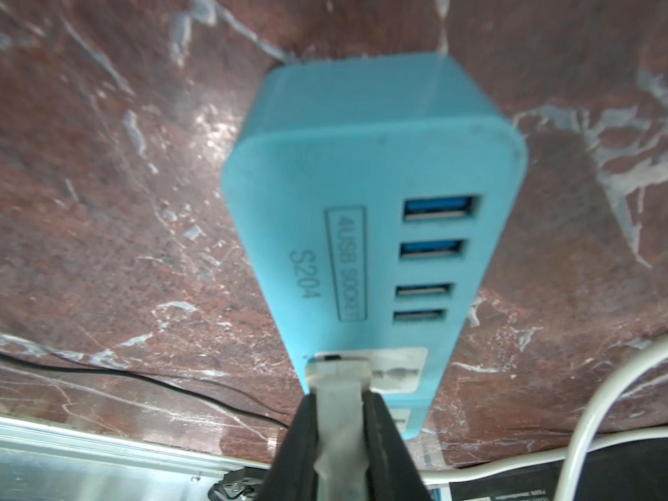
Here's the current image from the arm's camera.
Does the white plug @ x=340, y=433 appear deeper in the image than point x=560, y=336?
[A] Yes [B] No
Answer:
B
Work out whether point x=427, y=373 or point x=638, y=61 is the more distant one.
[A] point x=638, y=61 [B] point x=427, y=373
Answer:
B
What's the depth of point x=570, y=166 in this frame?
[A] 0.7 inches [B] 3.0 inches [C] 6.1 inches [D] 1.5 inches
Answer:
B
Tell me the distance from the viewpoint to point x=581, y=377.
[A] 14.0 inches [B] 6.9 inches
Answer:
B
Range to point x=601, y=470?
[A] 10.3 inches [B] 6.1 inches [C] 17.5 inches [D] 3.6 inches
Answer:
A
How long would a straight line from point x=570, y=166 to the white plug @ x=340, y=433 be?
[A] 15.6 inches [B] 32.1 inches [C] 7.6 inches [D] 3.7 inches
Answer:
D
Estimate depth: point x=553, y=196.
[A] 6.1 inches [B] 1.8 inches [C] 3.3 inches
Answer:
C
